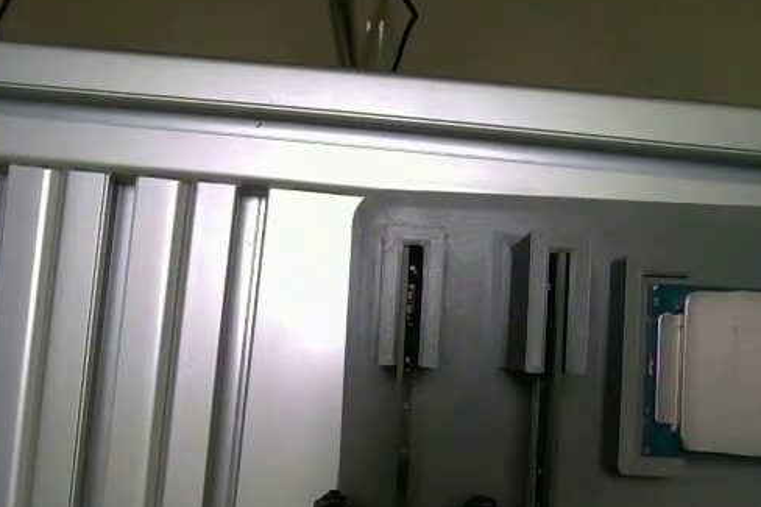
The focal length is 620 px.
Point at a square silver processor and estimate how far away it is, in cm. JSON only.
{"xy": [757, 350], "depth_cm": 15.7}
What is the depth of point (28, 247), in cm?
18.4
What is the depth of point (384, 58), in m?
1.070
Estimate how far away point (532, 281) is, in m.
0.154
